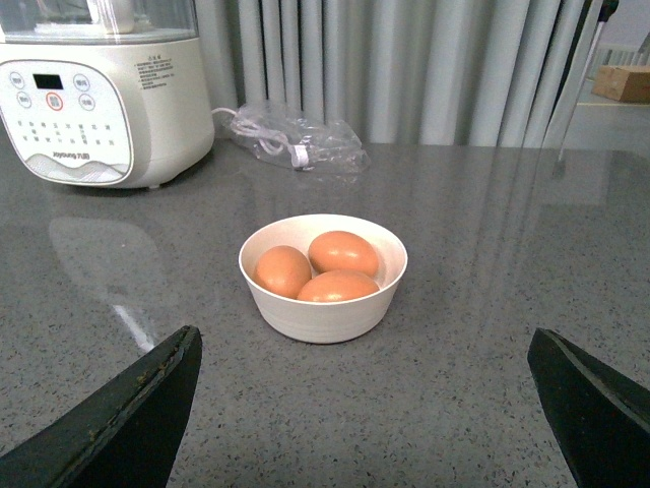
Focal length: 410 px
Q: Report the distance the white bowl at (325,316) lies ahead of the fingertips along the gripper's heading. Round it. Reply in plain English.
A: Counting only the direction the gripper points, the white bowl at (325,316) is ahead of the jaw tips by 0.12 m.
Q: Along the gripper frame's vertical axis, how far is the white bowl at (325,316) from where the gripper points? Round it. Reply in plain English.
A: The up/down move of the end effector in its own frame that lines it up with the white bowl at (325,316) is 0.09 m down.
